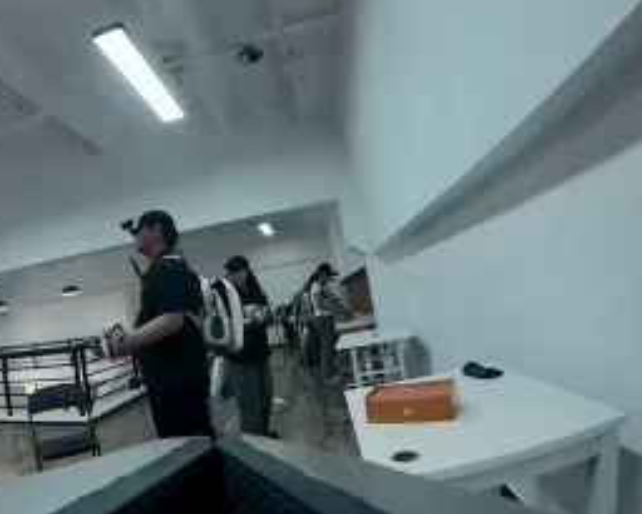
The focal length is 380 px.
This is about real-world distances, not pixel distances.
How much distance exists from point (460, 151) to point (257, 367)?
214.6cm

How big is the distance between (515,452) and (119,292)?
5.13m

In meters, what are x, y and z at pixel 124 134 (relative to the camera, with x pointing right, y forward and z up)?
(-2.228, 3.845, 1.454)

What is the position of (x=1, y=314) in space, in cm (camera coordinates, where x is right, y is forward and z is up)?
(-496.9, 457.1, -97.2)

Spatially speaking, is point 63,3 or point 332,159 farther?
point 332,159

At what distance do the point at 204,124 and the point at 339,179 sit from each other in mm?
1657

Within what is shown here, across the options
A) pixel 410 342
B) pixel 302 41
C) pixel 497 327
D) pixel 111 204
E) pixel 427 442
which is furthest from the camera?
pixel 111 204

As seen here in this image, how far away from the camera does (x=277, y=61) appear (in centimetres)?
317.3

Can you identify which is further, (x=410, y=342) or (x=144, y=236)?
(x=410, y=342)

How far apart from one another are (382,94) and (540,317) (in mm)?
1475

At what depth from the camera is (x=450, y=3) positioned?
1110mm

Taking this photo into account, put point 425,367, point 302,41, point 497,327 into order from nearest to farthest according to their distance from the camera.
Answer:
point 497,327, point 302,41, point 425,367

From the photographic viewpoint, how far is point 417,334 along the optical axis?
323.0 centimetres

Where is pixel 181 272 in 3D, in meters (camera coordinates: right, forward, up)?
(-0.680, 1.773, -0.077)

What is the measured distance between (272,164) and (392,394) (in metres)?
3.33

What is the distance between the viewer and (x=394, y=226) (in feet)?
8.62

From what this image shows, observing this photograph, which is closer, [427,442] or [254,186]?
[427,442]

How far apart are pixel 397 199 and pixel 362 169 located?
96.9 centimetres

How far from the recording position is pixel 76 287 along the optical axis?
4719 millimetres

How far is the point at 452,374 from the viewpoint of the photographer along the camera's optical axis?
148.5cm

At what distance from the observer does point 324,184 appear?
4.04m

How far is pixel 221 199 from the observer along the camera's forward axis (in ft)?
13.07

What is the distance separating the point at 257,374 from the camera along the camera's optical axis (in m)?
2.83
